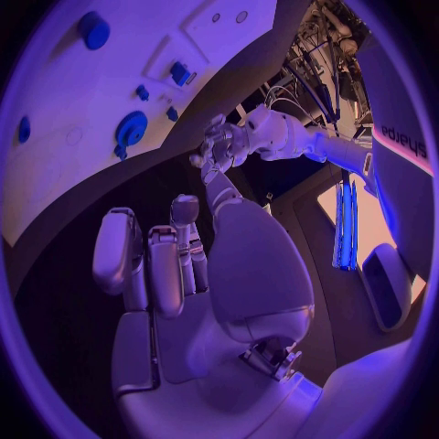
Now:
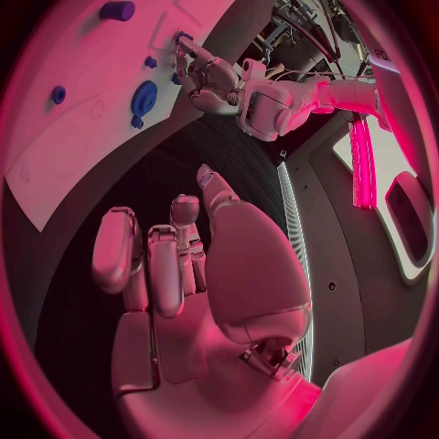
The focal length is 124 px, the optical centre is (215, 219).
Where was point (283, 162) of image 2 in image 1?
[269, 204]
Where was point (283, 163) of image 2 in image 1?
[268, 204]
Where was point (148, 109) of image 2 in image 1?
[134, 141]
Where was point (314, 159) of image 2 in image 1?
[298, 206]
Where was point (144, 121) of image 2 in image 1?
[129, 152]
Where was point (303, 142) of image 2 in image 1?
[289, 188]
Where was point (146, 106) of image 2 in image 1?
[132, 138]
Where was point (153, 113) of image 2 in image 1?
[140, 145]
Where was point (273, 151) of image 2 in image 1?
[260, 192]
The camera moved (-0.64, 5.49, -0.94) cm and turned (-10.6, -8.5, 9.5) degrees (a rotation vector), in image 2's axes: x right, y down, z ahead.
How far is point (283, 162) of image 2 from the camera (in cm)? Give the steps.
Match in image 1: (269, 204)
Lens distortion: too large to triangulate
Estimated depth ≈ 289.7 cm
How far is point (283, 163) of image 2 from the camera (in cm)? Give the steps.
Match in image 1: (268, 204)
Lens distortion: too large to triangulate
Estimated depth ≈ 290.3 cm
